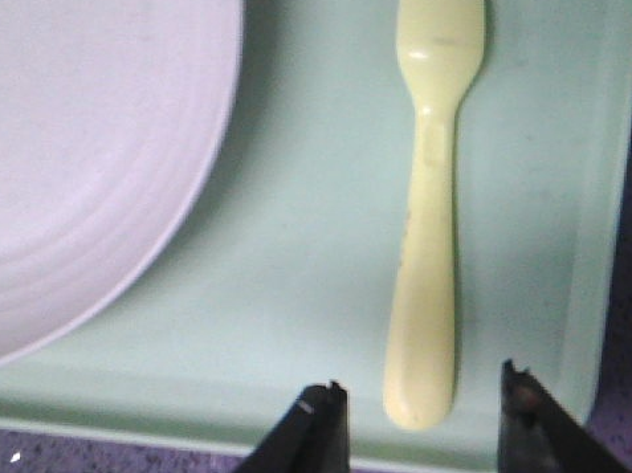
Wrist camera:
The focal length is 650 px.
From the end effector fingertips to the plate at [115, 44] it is 16.2 cm.
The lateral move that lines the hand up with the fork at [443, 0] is 0.7 cm right.
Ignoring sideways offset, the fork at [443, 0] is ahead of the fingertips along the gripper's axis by 11.1 cm.
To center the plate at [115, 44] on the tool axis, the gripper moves 9.5 cm left and 5.9 cm up.
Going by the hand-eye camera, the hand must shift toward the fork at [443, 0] up.
